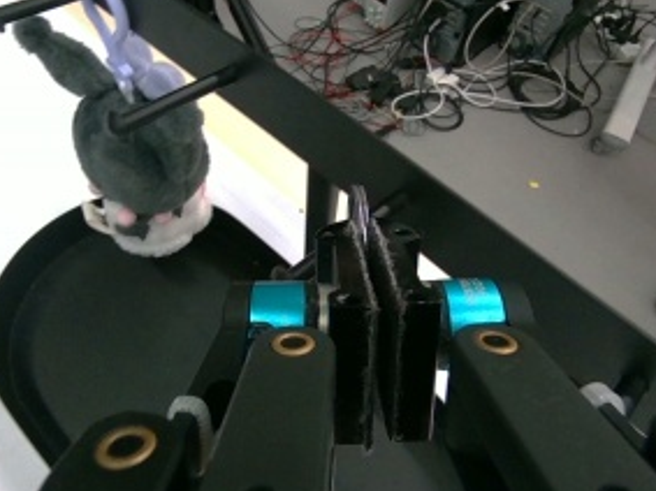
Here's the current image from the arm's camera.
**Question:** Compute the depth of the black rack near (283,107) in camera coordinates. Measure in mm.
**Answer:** 143 mm

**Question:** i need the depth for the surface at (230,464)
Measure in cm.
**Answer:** 4.9 cm

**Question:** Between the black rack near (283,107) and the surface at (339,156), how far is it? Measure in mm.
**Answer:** 22 mm

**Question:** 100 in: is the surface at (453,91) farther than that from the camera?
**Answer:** nope

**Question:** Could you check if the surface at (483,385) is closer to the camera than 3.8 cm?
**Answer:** nope

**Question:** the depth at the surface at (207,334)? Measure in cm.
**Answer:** 29.5 cm

